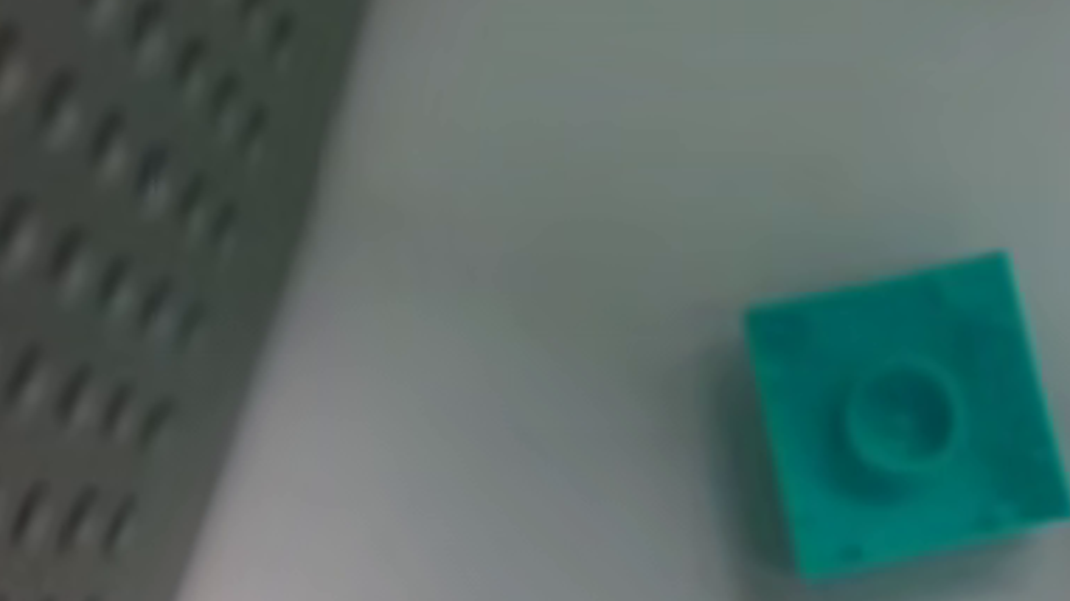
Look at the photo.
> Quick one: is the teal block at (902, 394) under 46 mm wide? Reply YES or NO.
YES.
